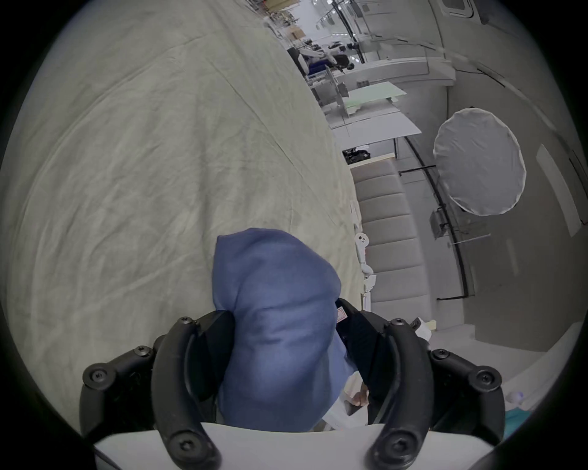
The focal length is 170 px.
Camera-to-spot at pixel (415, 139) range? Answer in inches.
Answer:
Depth: 245.6 inches.
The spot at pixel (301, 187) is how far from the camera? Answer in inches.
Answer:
Around 9.2 inches.
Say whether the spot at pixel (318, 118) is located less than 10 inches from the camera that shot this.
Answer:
no
